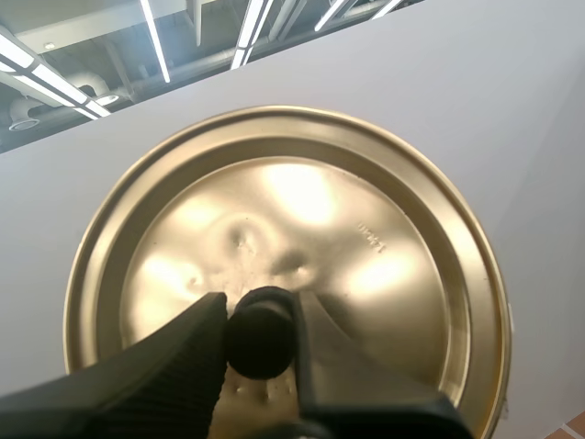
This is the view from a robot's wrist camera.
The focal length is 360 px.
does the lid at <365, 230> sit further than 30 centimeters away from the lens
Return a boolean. false
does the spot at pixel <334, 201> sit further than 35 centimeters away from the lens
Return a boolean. false
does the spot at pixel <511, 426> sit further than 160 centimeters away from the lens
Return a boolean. false
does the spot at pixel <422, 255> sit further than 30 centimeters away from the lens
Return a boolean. false
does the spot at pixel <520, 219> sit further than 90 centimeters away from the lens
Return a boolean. false
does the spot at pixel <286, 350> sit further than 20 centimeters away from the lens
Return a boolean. false
